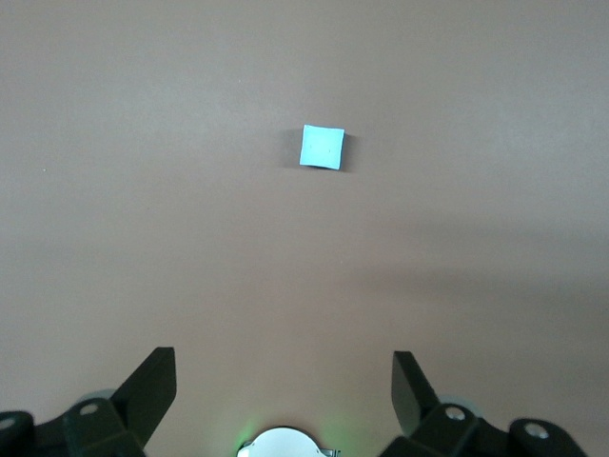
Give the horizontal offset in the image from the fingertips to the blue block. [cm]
3.2 centimeters to the right
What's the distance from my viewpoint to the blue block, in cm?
55.4 centimeters
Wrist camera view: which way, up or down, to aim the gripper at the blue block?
up
